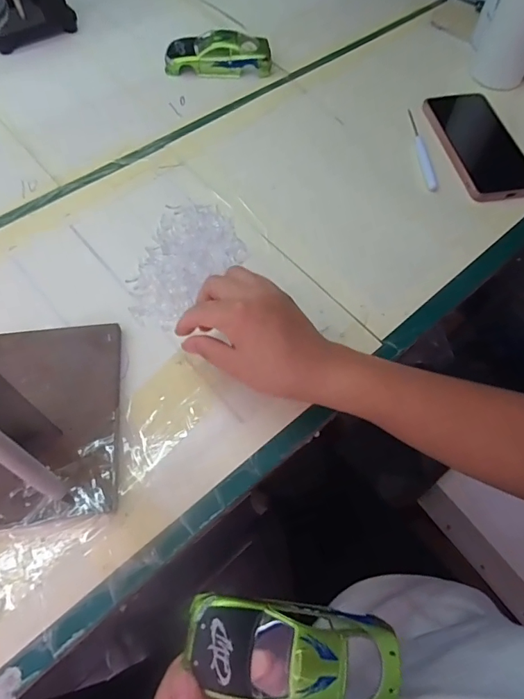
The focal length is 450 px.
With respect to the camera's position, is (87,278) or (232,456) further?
(87,278)

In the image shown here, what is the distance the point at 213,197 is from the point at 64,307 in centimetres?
18.0

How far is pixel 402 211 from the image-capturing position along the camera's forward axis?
45.9 centimetres

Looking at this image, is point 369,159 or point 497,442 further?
point 369,159

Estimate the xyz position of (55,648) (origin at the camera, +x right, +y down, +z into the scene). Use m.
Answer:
(-0.126, 0.181, 0.277)

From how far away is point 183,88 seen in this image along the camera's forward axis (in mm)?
532

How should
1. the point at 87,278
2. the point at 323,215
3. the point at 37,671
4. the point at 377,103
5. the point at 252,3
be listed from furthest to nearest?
the point at 252,3
the point at 377,103
the point at 323,215
the point at 87,278
the point at 37,671

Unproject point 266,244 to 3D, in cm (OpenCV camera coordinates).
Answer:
(0.4, -10.0, 42.8)

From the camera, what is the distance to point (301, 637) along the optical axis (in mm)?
264

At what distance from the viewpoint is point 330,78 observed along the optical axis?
0.540 meters

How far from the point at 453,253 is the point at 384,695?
1.151 feet

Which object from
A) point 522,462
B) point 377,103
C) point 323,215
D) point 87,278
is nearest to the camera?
point 522,462

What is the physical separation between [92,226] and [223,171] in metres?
0.146

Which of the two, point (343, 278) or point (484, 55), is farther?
point (484, 55)

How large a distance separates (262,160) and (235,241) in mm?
114

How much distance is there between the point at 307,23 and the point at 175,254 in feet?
1.432

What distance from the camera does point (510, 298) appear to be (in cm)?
100.9

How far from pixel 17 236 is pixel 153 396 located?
0.218 m

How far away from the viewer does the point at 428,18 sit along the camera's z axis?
24.77 inches

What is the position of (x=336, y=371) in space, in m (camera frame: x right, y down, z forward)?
(0.052, 0.015, 0.313)

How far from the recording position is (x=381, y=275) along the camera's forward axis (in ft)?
1.362

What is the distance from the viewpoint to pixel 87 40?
57.2 cm

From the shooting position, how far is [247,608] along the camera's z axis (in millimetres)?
275
